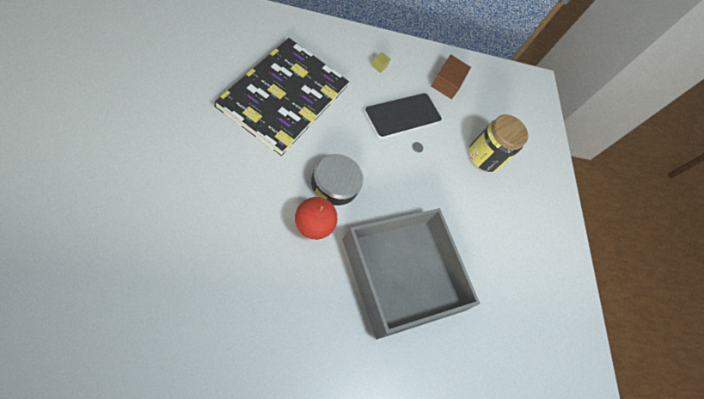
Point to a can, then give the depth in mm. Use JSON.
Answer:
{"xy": [337, 179], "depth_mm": 798}

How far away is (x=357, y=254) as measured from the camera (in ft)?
2.437

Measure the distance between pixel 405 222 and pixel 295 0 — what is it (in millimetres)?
702

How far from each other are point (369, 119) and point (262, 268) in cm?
35.0

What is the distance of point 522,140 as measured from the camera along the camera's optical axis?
866 mm

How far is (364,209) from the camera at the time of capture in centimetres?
82.8

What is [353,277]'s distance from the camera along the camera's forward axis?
2.523 feet

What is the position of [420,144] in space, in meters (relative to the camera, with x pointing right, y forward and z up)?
(0.132, 0.922, 0.106)

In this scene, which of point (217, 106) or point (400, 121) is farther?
point (400, 121)

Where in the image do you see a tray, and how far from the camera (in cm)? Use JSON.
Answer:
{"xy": [408, 272], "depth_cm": 79.6}

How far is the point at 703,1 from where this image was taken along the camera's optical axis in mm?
1384

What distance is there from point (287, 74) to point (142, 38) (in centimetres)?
26.0

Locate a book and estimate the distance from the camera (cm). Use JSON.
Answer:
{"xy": [282, 95], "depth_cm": 86.5}

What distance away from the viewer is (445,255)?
813 mm

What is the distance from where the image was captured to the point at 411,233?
0.830m

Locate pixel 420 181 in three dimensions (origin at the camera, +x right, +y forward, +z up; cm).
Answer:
(12.7, 88.6, 3.2)

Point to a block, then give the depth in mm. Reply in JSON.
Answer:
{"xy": [381, 62], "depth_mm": 955}

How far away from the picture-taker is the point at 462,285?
784 mm

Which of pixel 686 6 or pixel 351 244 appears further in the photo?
pixel 686 6

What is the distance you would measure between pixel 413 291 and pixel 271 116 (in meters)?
0.383
